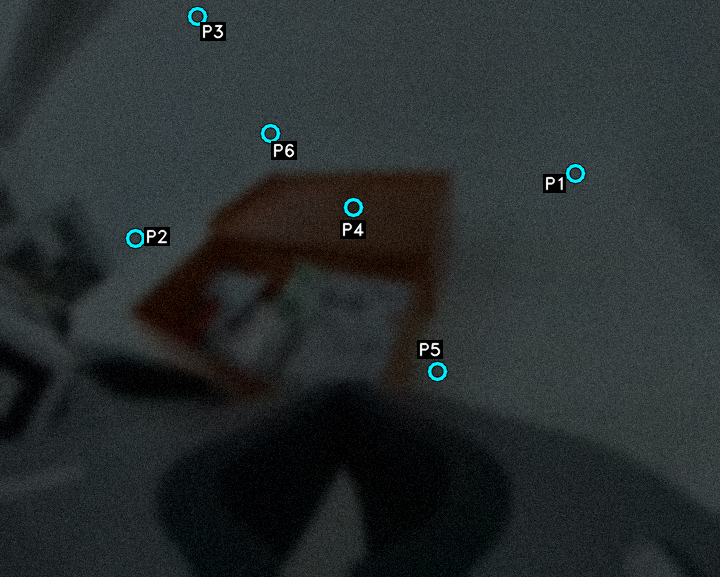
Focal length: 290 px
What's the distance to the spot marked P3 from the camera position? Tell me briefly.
Depth: 39 cm.
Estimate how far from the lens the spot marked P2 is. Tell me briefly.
119 cm, roughly.
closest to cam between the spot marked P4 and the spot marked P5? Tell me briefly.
The spot marked P5 is closer to the camera.
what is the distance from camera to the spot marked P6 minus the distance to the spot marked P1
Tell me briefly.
Around 17 cm deeper.
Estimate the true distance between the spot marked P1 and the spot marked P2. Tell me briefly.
Approximately 167 cm.
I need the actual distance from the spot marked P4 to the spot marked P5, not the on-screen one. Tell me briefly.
Straight line: 16 cm.
